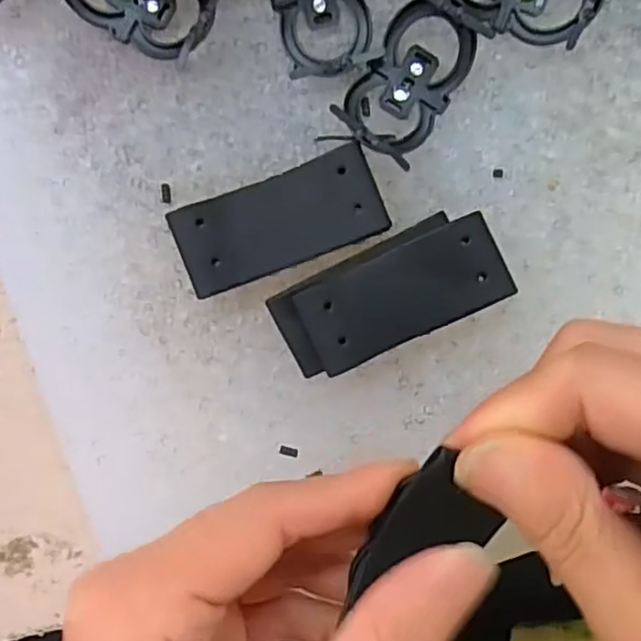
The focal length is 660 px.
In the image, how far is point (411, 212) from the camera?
0.207m

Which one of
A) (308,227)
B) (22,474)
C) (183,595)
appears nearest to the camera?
(183,595)

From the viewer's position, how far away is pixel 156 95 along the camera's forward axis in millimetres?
209

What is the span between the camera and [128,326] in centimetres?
20.6

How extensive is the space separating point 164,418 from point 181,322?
30 millimetres

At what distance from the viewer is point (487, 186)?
0.207 meters

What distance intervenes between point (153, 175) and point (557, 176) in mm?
124

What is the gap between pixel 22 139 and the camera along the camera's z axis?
21.0 cm

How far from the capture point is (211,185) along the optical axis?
0.208 m

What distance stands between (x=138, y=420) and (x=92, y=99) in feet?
0.325

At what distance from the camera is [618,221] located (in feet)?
0.676

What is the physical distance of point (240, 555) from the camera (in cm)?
14.0

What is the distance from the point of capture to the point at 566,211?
207 mm

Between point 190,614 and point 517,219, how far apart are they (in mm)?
147

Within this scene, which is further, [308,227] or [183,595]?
[308,227]

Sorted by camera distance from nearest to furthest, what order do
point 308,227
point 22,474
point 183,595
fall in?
1. point 183,595
2. point 308,227
3. point 22,474

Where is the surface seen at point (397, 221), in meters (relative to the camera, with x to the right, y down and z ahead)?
(0.024, -0.030, 0.207)

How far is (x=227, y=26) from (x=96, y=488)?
0.483 feet

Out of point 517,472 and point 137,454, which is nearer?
point 517,472

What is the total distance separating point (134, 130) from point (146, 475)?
10.6cm

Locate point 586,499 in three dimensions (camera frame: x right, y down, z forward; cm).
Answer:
(5.7, 3.8, 13.8)

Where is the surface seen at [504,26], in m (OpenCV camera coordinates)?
(0.056, -0.088, 0.206)

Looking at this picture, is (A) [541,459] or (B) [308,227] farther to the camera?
(B) [308,227]
